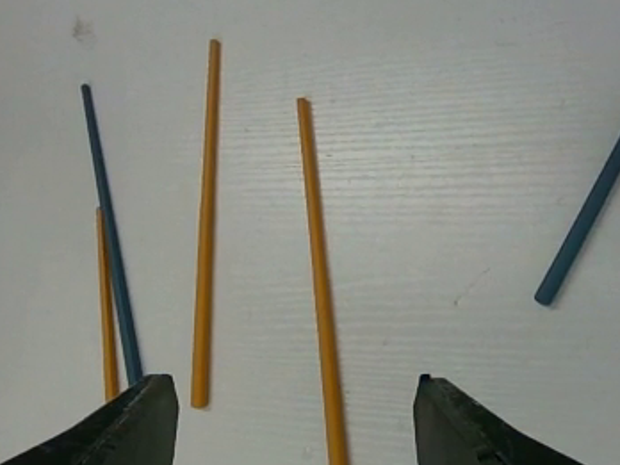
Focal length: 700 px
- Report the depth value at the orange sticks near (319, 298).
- around 31.9cm
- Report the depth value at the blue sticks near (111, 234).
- around 38.2cm
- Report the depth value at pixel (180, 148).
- around 36.9cm
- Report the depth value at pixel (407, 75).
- around 31.7cm
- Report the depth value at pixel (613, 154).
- around 27.1cm
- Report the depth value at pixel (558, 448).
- around 26.8cm
